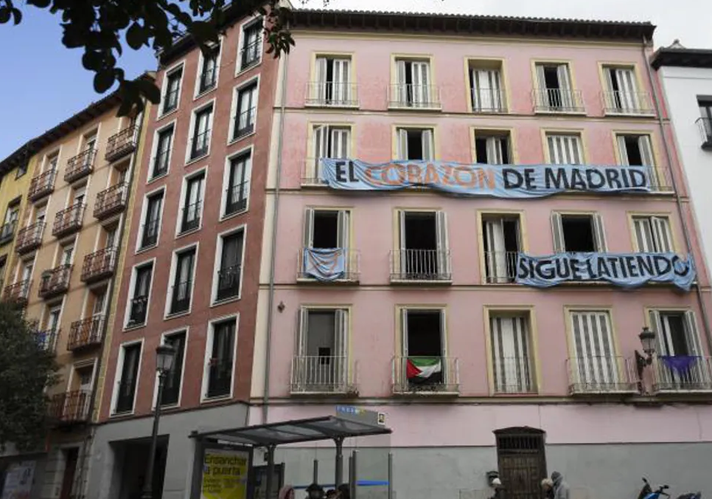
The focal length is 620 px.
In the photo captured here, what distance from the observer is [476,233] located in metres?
19.9

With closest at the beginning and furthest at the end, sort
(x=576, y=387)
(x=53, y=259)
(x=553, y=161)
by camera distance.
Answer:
1. (x=576, y=387)
2. (x=553, y=161)
3. (x=53, y=259)

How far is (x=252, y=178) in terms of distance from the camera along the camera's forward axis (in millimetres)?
21412

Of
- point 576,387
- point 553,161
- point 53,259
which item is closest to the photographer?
point 576,387

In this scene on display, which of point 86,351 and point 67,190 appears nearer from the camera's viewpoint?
point 86,351

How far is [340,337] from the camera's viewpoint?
1869 cm

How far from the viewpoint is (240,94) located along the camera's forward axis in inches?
949

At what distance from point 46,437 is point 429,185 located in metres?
17.2

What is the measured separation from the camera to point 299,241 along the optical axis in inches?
786

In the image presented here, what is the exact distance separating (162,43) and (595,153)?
1846cm

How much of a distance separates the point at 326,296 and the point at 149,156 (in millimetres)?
11627

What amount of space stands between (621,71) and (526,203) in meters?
7.09

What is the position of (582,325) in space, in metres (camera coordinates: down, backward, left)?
(2.31, -18.65, -6.88)

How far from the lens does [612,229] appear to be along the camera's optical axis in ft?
65.2

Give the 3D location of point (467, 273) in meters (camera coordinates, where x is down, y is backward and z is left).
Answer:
(0.75, -19.37, -3.50)

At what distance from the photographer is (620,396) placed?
17.7 metres

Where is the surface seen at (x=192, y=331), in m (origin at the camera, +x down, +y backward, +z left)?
(2.72, -20.96, 5.41)

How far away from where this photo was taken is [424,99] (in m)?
22.1

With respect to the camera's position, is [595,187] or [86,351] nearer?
[595,187]

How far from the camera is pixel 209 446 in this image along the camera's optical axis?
10832mm

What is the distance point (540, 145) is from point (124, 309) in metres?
16.3

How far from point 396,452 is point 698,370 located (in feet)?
30.3

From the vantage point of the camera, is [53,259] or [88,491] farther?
[53,259]
